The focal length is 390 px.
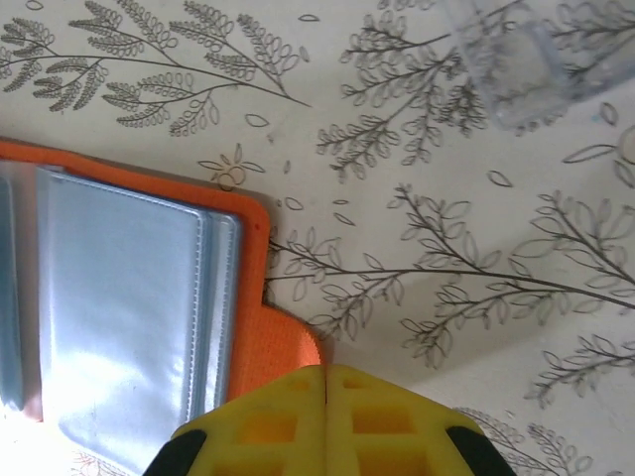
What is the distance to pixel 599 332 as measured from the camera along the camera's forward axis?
8.8cm

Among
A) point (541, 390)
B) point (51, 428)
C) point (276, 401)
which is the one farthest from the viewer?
point (51, 428)

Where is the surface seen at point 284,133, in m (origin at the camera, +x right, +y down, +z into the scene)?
(-0.009, -0.027, 0.099)

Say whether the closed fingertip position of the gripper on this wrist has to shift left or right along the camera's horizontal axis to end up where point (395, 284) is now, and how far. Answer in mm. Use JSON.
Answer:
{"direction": "right", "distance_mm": 18}

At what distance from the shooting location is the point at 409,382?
0.104m

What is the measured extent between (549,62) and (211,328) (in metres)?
0.107

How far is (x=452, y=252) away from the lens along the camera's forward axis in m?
0.094

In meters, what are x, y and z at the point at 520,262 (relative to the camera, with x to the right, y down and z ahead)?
(0.047, 0.006, 0.090)

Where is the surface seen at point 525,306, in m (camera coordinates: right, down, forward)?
(0.049, 0.016, 0.092)

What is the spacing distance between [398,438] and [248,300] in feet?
0.202

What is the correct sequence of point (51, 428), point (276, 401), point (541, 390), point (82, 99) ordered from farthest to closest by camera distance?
point (51, 428), point (82, 99), point (541, 390), point (276, 401)

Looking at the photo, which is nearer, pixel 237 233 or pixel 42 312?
pixel 237 233

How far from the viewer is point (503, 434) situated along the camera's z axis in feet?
0.327

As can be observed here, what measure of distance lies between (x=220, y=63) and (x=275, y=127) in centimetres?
2.2

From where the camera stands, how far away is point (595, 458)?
0.094 metres

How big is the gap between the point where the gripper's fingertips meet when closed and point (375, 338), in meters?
0.019

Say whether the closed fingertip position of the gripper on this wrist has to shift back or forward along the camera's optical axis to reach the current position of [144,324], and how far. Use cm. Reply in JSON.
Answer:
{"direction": "forward", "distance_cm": 2.5}

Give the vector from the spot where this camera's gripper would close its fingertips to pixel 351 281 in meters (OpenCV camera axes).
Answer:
(0.007, -0.024, 0.010)

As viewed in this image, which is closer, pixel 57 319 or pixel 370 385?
pixel 370 385

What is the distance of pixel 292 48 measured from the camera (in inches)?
3.71

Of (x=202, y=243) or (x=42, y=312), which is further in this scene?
(x=42, y=312)

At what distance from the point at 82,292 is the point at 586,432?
147mm

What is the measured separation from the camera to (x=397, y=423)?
0.234 feet

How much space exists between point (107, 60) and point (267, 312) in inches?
3.36

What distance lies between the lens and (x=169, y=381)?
120 millimetres

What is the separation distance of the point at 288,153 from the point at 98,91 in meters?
0.062

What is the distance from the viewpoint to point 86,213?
11.6 cm
